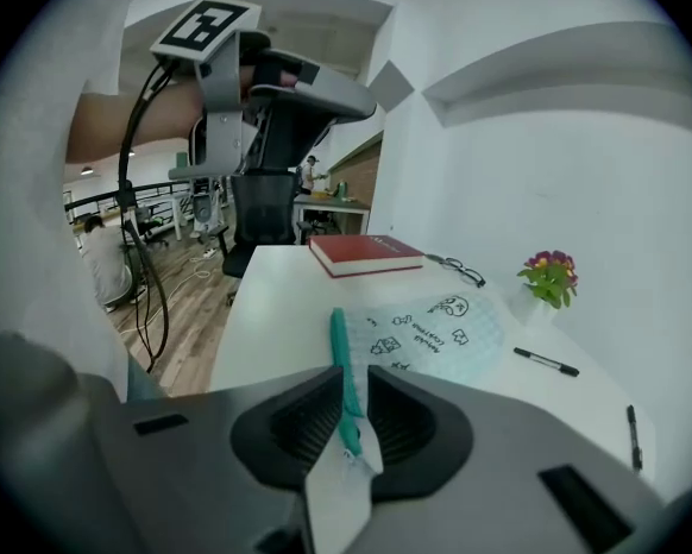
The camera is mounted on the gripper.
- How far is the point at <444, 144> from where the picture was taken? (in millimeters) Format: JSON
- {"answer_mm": 722}
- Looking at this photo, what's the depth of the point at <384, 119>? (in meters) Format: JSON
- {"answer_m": 1.095}
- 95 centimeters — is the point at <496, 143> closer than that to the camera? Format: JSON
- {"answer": true}
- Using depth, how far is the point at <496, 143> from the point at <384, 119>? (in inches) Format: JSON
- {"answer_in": 39.3}
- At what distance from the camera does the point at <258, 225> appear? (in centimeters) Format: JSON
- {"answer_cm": 127.7}
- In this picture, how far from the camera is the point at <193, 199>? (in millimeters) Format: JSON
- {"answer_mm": 2197}
